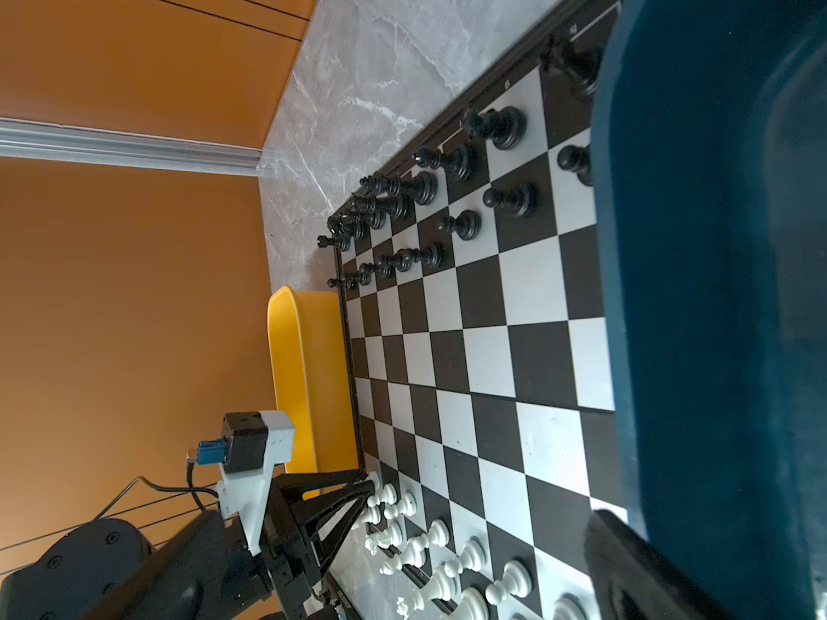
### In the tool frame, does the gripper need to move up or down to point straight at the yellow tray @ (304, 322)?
down

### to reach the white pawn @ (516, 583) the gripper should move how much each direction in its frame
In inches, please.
2.4 in right / 4.6 in down / 2.1 in forward

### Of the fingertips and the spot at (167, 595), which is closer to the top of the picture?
the fingertips

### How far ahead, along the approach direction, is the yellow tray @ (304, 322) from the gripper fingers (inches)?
10.7 in

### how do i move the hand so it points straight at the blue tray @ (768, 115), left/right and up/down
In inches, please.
4.4 in right / 3.5 in up

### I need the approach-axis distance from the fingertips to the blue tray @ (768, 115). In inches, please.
2.4 in

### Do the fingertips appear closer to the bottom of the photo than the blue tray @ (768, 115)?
yes

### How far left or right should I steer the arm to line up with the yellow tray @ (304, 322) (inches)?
3.8 in left

